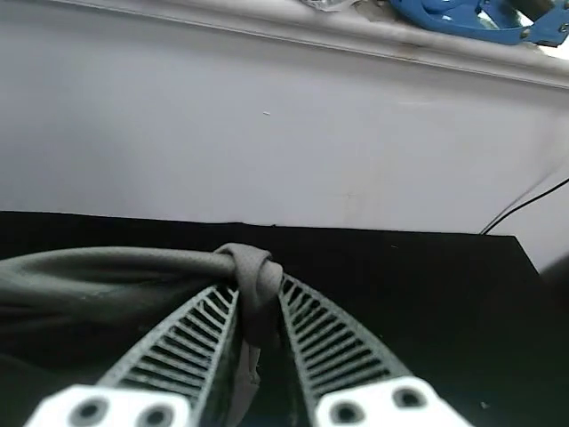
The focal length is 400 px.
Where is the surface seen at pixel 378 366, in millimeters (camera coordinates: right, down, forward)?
(18, 33, 87)

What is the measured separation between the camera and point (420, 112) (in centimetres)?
40.2

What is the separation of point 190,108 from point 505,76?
0.29 m

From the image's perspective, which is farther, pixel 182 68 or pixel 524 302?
pixel 524 302

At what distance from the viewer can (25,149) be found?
1.240 ft

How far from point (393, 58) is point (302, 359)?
31.5cm

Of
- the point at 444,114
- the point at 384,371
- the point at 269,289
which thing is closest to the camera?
the point at 384,371

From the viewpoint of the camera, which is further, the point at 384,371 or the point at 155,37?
the point at 155,37

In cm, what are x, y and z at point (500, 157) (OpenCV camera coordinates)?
(23.6, -6.4, 46.4)

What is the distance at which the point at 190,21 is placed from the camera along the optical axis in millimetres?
305

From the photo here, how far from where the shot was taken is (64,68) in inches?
12.88

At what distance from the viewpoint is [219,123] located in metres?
0.38

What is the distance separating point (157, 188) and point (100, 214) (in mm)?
78

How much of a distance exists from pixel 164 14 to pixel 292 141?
6.45 inches

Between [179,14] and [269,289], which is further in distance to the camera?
[179,14]

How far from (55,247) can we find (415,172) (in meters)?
0.40

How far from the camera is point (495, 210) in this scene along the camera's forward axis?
0.54 meters

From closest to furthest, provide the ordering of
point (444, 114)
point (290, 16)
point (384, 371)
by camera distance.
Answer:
1. point (384, 371)
2. point (290, 16)
3. point (444, 114)

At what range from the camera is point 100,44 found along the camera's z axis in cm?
31.6

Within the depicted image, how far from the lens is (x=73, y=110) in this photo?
356mm

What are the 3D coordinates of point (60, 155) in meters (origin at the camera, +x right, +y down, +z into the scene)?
(-0.228, -0.056, 0.388)

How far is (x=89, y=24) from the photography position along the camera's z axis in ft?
0.99

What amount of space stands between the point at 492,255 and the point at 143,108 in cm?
46.6
